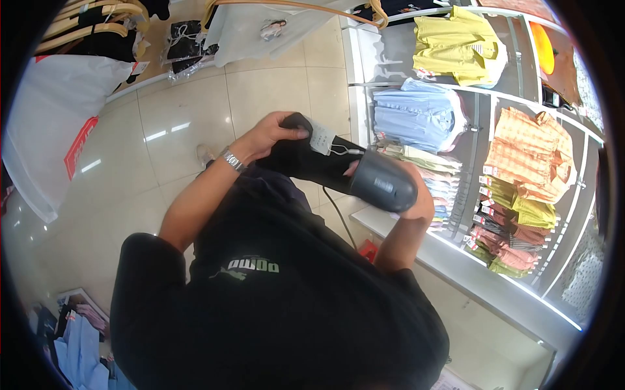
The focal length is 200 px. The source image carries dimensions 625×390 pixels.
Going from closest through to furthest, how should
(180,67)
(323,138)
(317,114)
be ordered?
(323,138), (180,67), (317,114)

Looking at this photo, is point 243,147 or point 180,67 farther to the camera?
point 180,67

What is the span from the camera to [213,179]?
13.34 inches

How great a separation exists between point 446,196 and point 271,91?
4.402 feet

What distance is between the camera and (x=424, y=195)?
0.266 meters

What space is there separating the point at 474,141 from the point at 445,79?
44.8 cm

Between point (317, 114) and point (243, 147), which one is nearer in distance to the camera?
point (243, 147)

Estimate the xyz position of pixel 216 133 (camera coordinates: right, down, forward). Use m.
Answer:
(-0.530, -0.360, 1.061)

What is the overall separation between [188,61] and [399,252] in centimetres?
120.1

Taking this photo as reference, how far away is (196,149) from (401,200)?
1.137 meters

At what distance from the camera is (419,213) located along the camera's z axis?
27.5 centimetres

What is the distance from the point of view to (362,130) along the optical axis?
1497 millimetres

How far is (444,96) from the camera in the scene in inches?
33.25

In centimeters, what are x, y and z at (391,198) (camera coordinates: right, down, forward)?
(10.7, 0.6, 23.5)

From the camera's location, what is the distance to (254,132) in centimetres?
34.2

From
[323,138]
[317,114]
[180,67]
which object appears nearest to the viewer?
[323,138]

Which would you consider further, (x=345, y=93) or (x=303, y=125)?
(x=345, y=93)

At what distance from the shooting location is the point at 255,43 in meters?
0.478

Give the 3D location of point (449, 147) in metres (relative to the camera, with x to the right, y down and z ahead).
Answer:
(0.898, -0.291, 0.991)

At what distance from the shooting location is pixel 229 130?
3.606 feet

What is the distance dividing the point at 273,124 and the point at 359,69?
1336mm

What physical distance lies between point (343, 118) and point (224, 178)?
1.348 metres

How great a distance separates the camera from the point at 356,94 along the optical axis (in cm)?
136.2
